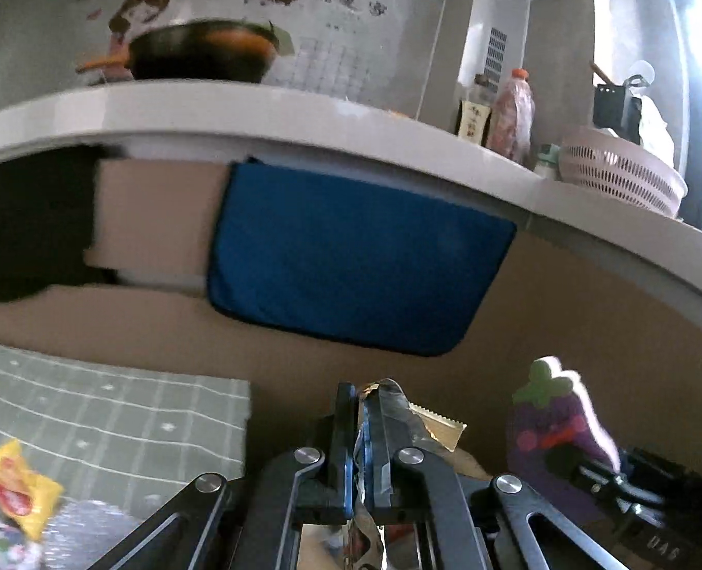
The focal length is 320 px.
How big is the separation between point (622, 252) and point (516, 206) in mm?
174

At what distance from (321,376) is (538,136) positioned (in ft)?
2.428

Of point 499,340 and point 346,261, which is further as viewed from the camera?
point 499,340

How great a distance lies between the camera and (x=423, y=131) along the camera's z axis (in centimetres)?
30.9

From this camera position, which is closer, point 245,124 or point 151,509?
point 151,509

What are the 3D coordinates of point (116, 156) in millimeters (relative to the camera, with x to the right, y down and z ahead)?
(-267, -153, 266)

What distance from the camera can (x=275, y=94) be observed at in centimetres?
26.2

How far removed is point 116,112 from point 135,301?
0.226 meters

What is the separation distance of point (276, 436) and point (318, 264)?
0.964 ft

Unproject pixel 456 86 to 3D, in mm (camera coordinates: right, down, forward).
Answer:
(261, -510, 659)

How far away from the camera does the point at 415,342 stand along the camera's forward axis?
441 millimetres

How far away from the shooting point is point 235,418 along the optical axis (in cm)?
34.4

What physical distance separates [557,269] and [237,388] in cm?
46.1

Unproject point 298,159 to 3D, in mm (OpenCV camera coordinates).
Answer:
(-58, -139, 330)

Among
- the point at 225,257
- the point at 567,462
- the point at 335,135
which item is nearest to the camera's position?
the point at 567,462

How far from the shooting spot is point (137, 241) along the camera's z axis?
30.4 cm

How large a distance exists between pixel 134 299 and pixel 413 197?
36.3cm

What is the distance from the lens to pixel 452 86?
0.676 meters

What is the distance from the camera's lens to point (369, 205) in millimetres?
352

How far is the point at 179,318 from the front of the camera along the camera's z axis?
1.150ft

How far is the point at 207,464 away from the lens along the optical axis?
26.2cm

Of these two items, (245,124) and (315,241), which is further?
(315,241)

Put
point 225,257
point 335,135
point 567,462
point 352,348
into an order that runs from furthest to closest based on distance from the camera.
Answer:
point 352,348
point 225,257
point 335,135
point 567,462
